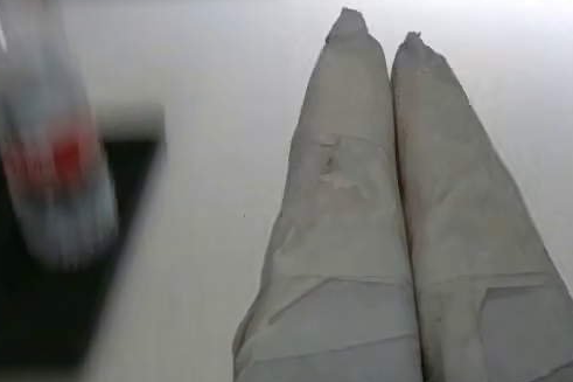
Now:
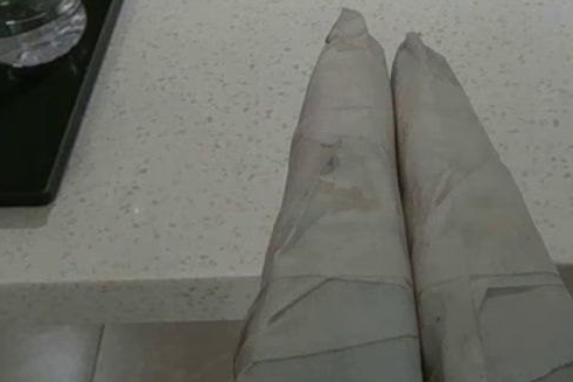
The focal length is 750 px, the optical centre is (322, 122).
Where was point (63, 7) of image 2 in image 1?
[101, 196]
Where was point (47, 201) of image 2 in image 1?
[82, 378]
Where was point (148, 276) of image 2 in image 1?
out of view
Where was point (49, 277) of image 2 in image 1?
out of view
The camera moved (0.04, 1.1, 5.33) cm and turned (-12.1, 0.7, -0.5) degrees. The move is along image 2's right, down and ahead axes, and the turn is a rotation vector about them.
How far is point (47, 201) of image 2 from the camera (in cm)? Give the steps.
In image 1: (82, 378)
Lens distortion: small
Without the rotation = (82, 378) rotated by (12.1, -0.7, 0.5) degrees = (82, 209)
Parallax in x = 82 − 47 = 35 px
Pixels from centre = 82 − 322 = -240 px
Depth = (focal length × move right − pixels from centre × move ahead) / parallax = (750 × 0.04 − (-240) × 5.33) / 35 = (30 − (-1279.2)) / 35 = 1309.2 / 35 = 37.4 cm
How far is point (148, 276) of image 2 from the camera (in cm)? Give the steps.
In image 1: out of view, so can't triangulate
Depth by eye ≈ 34.5 cm
